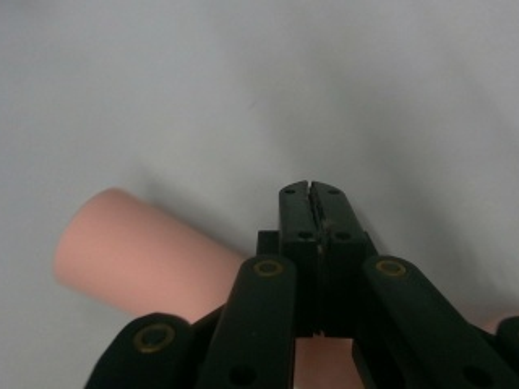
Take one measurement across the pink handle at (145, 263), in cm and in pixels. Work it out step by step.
Physical size ≈ 2.9 cm
Edges: (123, 308), (169, 216)
Apparent size = √((169 - 123)² + (308 - 216)²) = 103 px
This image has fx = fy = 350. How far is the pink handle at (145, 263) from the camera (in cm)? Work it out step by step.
Depth = focal length · physical size / apparent size = 350 · 2.9 / 103 = 9.9 cm
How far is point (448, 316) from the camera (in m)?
0.056
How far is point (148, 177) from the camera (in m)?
0.119
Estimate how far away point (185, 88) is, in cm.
12.3
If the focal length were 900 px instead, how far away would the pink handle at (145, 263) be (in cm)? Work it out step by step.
Depth = focal length · physical size / apparent size = 900 · 2.9 / 103 = 25.3 cm
